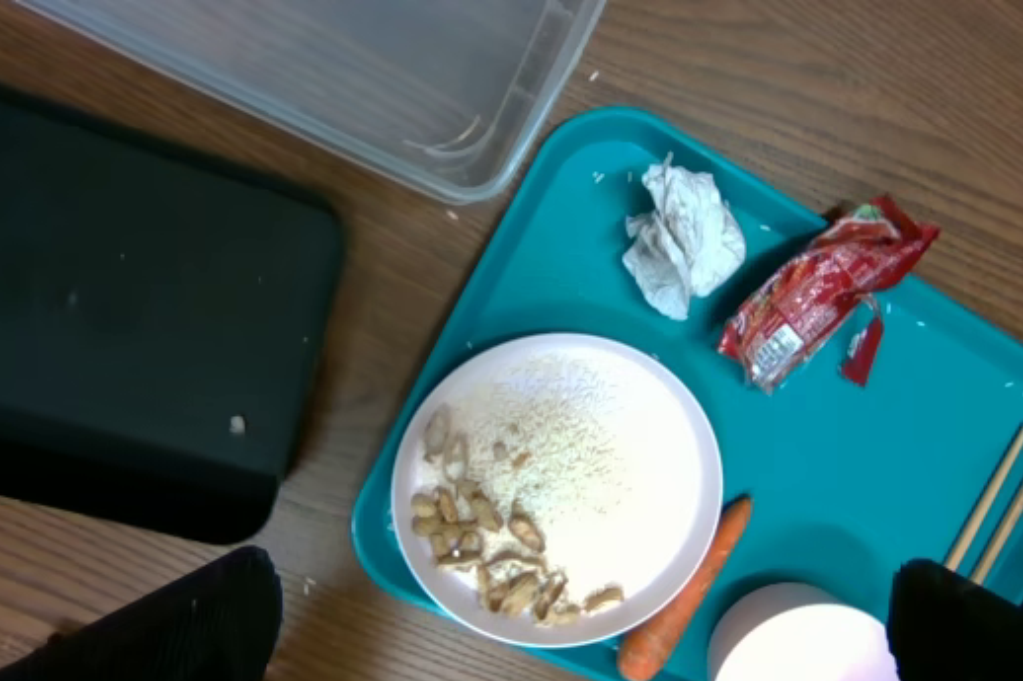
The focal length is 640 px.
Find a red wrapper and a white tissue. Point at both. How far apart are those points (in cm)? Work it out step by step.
Red wrapper: at (858, 257), depth ≈ 35.3 cm
White tissue: at (684, 257), depth ≈ 32.8 cm
Gap across the image ≈ 10.0 cm
Depth gap = 35.3 - 32.8 = 2.5 cm
Distance = √(gap across the image² + depth gap²) = √(10.0² + 2.5²) = 10.3 cm
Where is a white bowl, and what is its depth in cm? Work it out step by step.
Pixel: (674, 431)
Edge pixels: (392, 490), (721, 490)
Size in the image = 721 - 392 = 329 px
Real size ≈ 18.7 cm
Distance = focal length · real size / size in the image = 640 · 18.7 / 329 = 36.4 cm
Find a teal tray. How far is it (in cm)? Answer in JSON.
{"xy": [858, 462], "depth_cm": 40.1}
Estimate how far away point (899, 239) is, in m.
0.346
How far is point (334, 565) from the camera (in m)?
0.371
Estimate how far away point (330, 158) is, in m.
0.334
